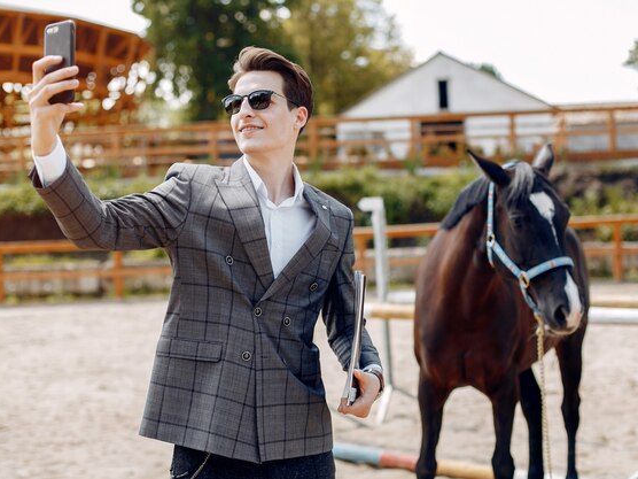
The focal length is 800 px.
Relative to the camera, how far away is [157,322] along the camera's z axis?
32.9ft

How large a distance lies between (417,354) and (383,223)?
2448 millimetres

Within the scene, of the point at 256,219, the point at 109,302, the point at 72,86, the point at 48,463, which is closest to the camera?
the point at 72,86

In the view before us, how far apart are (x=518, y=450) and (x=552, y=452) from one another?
0.67ft

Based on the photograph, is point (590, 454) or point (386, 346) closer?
point (590, 454)

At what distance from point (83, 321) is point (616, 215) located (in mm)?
9238

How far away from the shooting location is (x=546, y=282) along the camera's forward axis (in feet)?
9.87

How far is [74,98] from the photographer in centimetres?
154

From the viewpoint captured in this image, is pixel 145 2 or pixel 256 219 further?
pixel 145 2

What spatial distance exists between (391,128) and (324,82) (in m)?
8.64

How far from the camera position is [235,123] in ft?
6.29

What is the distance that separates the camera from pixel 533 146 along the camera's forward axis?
670 inches

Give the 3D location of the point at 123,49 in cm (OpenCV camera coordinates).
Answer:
(-649, -628, 2644)

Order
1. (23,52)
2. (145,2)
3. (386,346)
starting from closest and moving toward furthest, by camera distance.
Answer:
(386,346)
(23,52)
(145,2)

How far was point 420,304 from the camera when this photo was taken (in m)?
3.66

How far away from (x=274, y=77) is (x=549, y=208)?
156 centimetres

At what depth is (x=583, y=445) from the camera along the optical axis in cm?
493

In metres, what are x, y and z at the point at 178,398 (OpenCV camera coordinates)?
(-0.32, 0.36, 1.79)

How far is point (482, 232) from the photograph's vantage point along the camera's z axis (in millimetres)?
3438

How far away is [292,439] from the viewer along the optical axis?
182 centimetres

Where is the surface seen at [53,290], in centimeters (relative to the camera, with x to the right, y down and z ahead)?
(-438, 83, 1316)

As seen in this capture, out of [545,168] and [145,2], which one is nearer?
[545,168]

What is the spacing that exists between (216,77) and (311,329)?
25.3m
